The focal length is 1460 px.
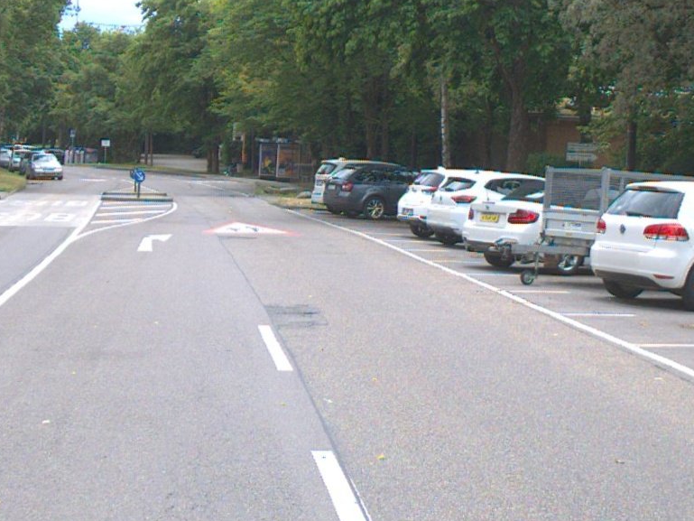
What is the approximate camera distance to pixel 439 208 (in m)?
28.5

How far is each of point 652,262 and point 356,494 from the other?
1120 cm

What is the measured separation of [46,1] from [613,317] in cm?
4772

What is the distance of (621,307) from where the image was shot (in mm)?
17076

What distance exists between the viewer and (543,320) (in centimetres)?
1513

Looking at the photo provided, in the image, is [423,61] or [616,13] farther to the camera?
[423,61]

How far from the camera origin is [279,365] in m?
11.1

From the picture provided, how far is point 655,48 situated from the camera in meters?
25.9

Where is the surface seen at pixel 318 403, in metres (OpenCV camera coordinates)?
(-0.19, 0.88, 9.55)

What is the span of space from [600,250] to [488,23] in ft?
88.9

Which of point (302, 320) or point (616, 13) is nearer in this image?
point (302, 320)

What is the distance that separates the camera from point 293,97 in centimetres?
6875

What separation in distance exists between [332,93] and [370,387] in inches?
2349

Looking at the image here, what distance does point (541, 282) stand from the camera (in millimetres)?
20440

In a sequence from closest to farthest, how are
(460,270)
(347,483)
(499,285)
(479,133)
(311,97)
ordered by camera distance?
(347,483)
(499,285)
(460,270)
(311,97)
(479,133)

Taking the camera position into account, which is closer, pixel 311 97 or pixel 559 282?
pixel 559 282

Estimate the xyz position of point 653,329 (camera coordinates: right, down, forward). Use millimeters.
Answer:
(3074, 645, 14826)

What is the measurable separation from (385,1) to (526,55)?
4261 mm

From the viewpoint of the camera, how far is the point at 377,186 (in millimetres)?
40617

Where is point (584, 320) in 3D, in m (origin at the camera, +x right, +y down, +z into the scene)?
(2.44, 0.59, 15.22)

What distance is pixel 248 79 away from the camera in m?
77.4

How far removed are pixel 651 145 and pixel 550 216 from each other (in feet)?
92.3

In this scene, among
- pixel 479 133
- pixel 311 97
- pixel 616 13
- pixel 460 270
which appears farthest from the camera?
pixel 479 133
